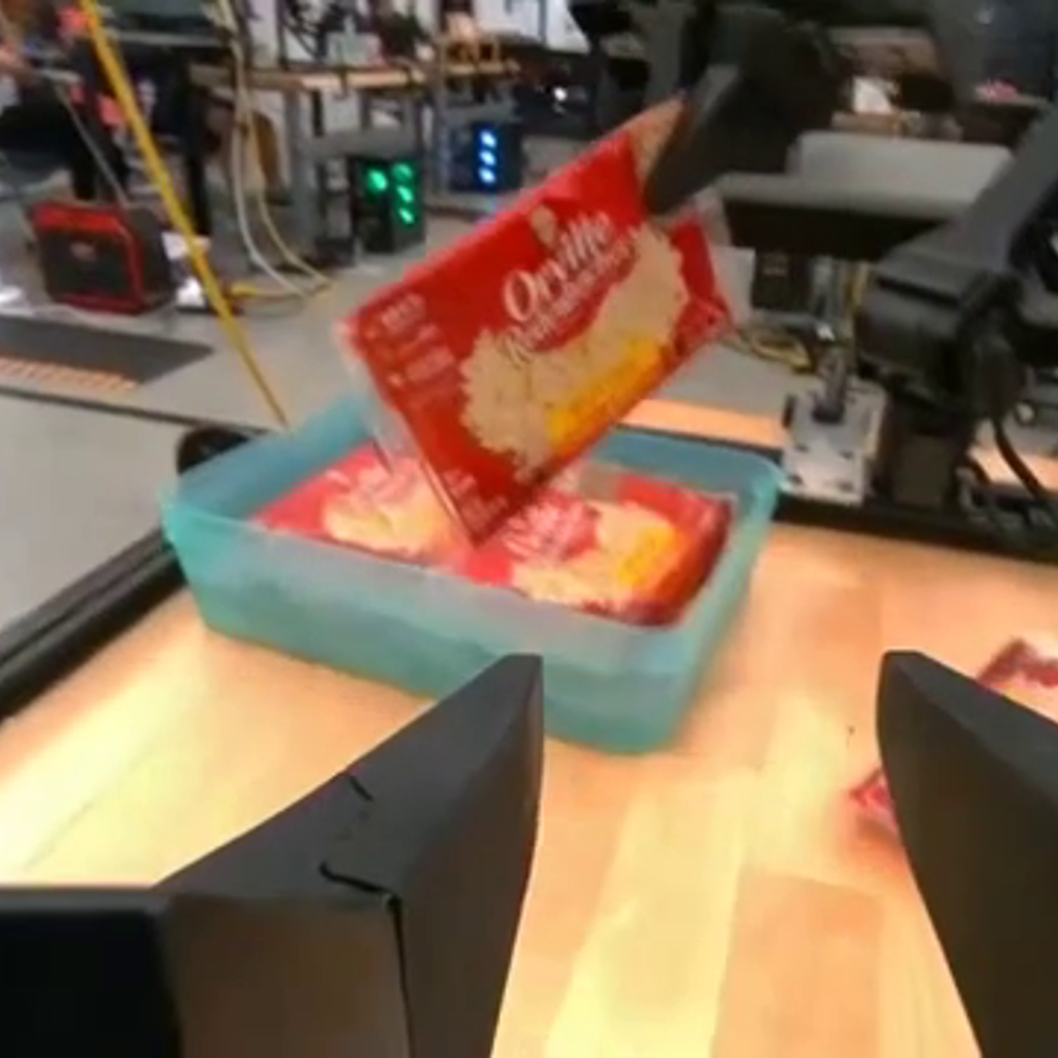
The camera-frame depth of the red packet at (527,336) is 342 mm.
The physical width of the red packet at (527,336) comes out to 89 mm.
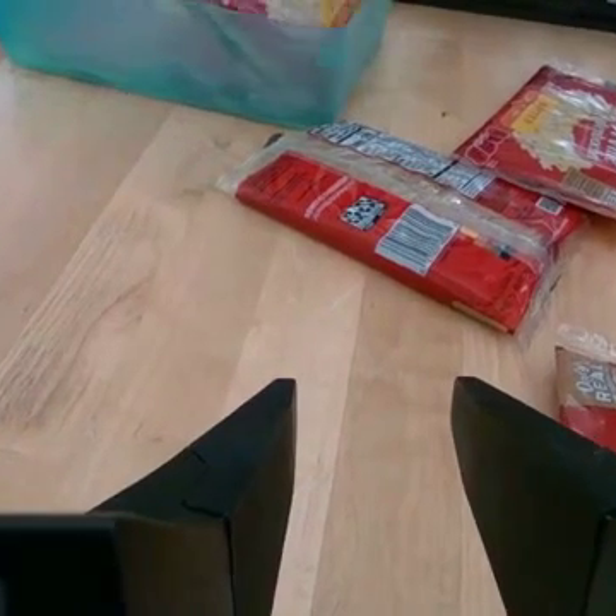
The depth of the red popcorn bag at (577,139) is 342 mm.
